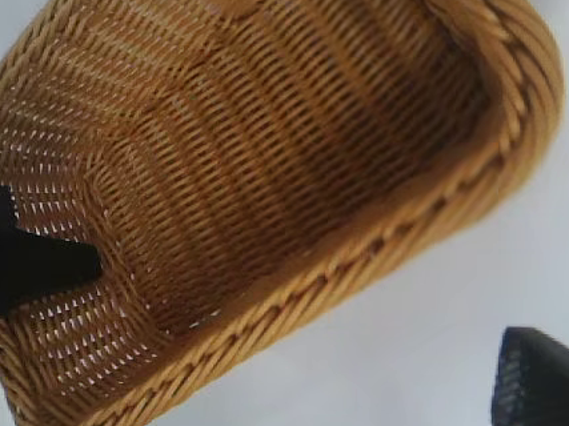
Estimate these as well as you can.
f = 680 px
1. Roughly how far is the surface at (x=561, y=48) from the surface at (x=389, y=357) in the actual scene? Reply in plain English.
Best guess: 14.7 cm.
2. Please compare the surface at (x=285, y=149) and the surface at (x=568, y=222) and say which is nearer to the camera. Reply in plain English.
The surface at (x=568, y=222).
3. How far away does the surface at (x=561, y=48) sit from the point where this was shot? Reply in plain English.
Close to 27.1 cm.
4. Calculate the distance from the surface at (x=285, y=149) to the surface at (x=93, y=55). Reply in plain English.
Roughly 10.7 cm in a straight line.
